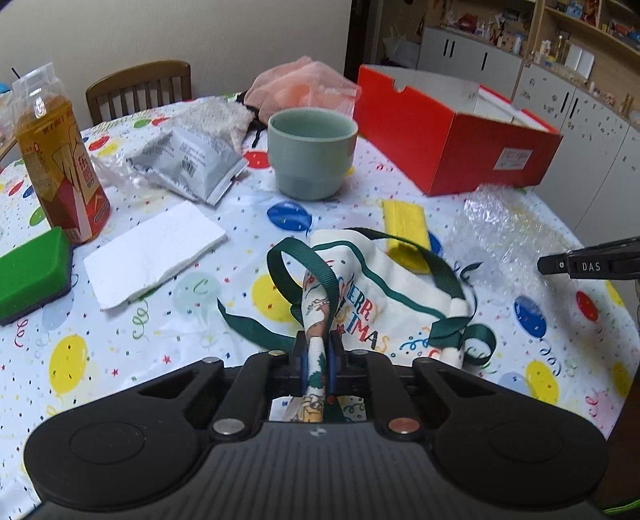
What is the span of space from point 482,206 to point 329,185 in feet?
0.608

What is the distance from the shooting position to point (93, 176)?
0.754 ft

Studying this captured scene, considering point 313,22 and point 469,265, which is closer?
point 469,265

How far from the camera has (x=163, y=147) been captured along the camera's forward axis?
280 millimetres

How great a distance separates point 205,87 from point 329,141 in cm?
111.7

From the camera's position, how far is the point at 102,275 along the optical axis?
0.699ft

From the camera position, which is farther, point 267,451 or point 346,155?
point 346,155

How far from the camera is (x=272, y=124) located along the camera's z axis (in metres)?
0.267

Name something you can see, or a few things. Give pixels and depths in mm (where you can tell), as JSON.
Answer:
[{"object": "green mug", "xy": [312, 153], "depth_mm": 248}, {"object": "green eraser block", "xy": [32, 271]}, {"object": "white napkin", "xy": [156, 251], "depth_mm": 235}, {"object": "juice carton", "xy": [60, 159]}, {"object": "grey foil pouch", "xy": [188, 163], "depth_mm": 275}]

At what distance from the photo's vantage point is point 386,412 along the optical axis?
6.4 cm

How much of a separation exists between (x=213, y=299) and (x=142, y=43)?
3.891 ft

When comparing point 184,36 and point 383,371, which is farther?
point 184,36

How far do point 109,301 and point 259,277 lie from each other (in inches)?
4.99

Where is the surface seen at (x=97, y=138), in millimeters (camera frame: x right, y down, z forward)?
(-409, -238, 406)

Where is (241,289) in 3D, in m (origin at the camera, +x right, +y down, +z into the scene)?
(-0.058, 0.017, 0.221)

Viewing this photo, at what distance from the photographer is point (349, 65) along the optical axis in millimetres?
2616

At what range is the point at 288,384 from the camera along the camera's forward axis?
0.315 feet

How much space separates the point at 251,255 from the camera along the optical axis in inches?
9.65
